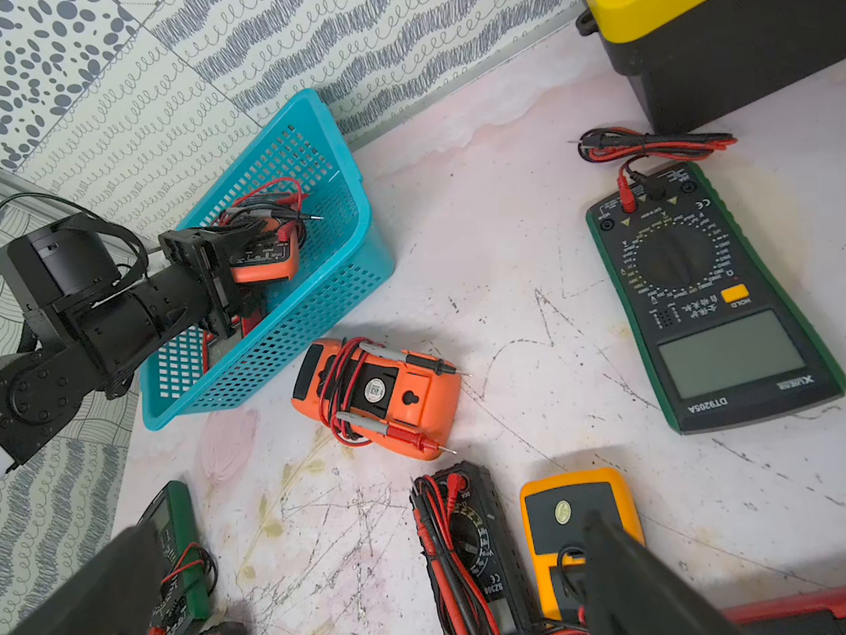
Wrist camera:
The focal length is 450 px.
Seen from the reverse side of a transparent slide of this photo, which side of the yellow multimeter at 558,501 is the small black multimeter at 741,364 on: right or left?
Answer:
left
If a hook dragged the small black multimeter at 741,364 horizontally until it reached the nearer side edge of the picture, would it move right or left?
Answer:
right
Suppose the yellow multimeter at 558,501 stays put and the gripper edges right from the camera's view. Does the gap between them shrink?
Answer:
yes
